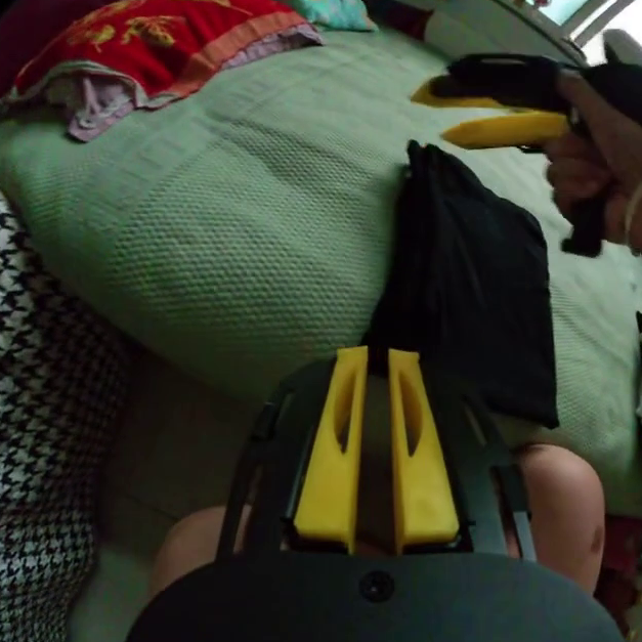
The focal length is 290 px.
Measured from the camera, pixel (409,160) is 41.1cm away.
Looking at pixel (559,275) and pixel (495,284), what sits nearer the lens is pixel (495,284).
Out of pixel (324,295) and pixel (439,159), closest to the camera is pixel (324,295).
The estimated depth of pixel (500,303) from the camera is 35.2cm.
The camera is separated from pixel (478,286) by 34.9cm.
